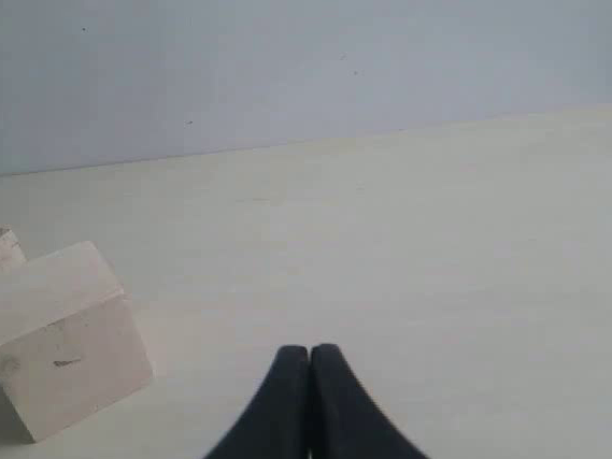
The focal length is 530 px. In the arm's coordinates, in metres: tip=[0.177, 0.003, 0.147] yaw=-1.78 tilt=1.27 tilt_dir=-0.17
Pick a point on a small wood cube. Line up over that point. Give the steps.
Small wood cube: at (63, 352)
Where the gripper would land: below the image
Gap right in the image: about -0.154 m
Gap up in the image: about 0.132 m
Image right, in the arm's axes = (cos(yaw), sin(yaw)) = (cos(-1.78), sin(-1.78)) = (-0.208, -0.978)
Image up, in the arm's axes = (-sin(yaw), cos(yaw)) = (0.978, -0.208)
Move = gap right * image right + gap up * image up = -0.154 * (-0.208, -0.978) + 0.132 * (0.978, -0.208) = (0.161, 0.123) m
New position = tip + move = (0.177, 0.003) + (0.161, 0.123) = (0.338, 0.126) m
Length of the move = sqrt(0.161^2 + 0.123^2) = 0.203 m
Lined up already (within 0.02 m)? 0.203 >= 0.02, so no
